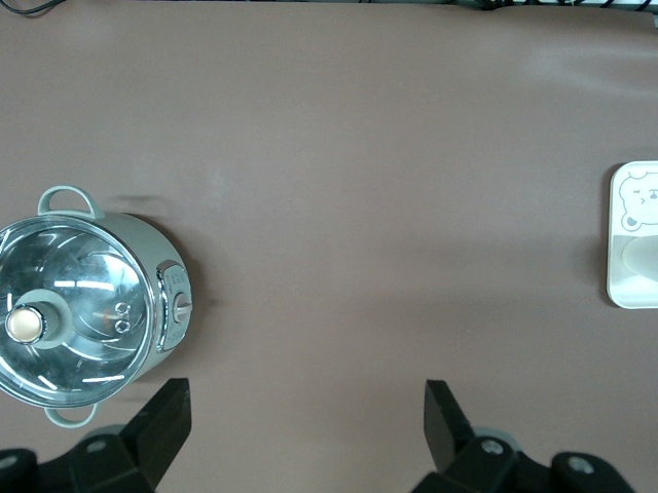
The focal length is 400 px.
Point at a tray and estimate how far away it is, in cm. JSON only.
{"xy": [636, 294], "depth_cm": 59.6}
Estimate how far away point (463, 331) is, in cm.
61.4
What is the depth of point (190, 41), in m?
0.59
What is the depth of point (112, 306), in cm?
54.3
